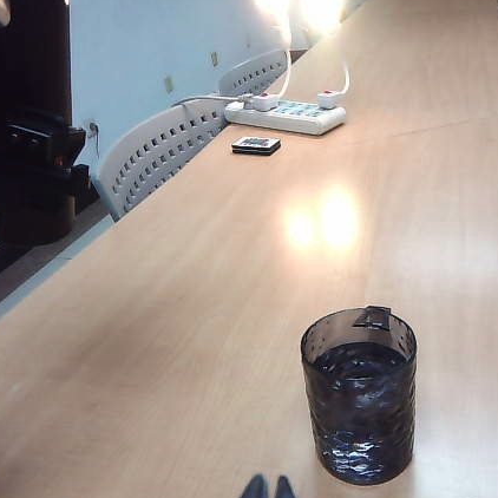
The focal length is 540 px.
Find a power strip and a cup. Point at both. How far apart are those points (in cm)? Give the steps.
Power strip: pixel (286, 115), depth ≈ 112.6 cm
Cup: pixel (360, 393), depth ≈ 33.2 cm
Offset in the image plane ≈ 42.1 cm
Depth offset = 112.6 − 33.2 = 79.4 cm
Straight-line distance = √(offset in the image plane² + depth offset²) = √(42.1² + 79.4²) = 89.9 cm
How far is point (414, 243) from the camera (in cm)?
66.8
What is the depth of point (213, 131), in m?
1.209
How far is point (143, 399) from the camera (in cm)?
46.9
